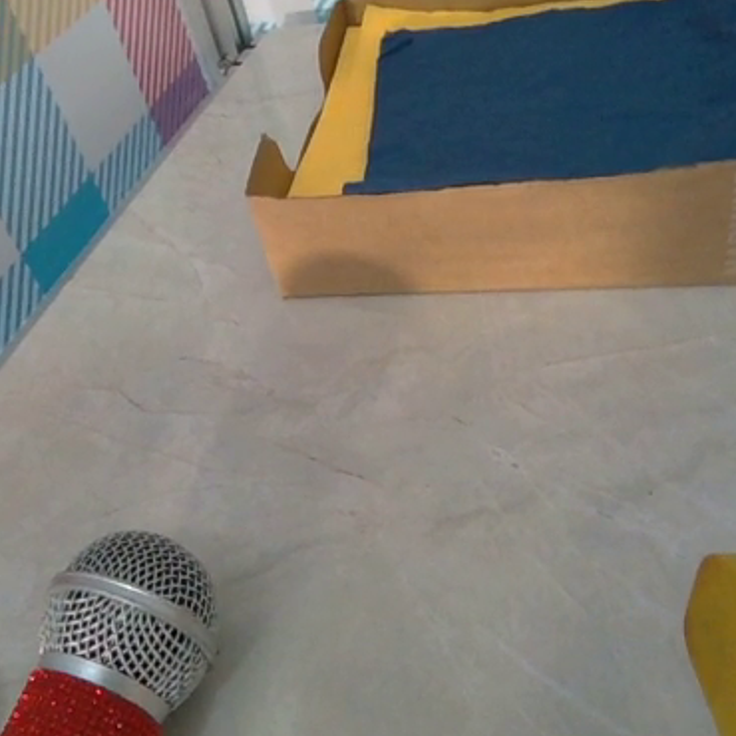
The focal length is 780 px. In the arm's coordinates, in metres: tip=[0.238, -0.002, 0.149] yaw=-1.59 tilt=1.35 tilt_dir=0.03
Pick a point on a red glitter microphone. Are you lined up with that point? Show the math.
Red glitter microphone: at (116, 673)
Where the gripper would land, going straight down: below the picture
Error right in the picture ≈ -0.070 m
Error up in the picture ≈ 0.046 m
Picture right, in the arm's axes = (cos(yaw), sin(yaw)) = (cos(-1.59), sin(-1.59)) = (-0.019, -1.000)
Picture up, in the arm's axes = (-sin(yaw), cos(yaw)) = (1.000, -0.019)
Move = error right · picture right + error up · picture up = -0.070 · (-0.019, -1.000) + 0.046 · (1.000, -0.019) = (0.047, 0.069) m
New position = tip + move = (0.238, -0.002) + (0.047, 0.069) = (0.285, 0.067) m
Length of the move = √(0.047² + 0.069²) = 0.083 m
Lined up (within 0.02 m)? 0.083 ≥ 0.02, so no
